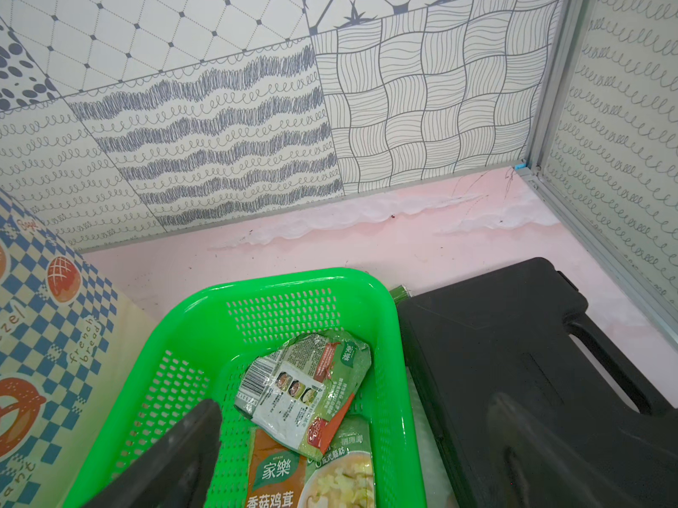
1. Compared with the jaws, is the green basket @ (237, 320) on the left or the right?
left
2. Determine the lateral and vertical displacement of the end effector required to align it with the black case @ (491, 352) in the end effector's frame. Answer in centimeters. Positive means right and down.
[13.0, 11.2]
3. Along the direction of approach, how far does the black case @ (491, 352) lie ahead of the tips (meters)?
0.136
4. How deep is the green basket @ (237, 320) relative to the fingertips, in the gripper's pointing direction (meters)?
0.215
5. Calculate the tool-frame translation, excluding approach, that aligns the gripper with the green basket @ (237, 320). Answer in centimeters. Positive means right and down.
[-14.3, 14.5]
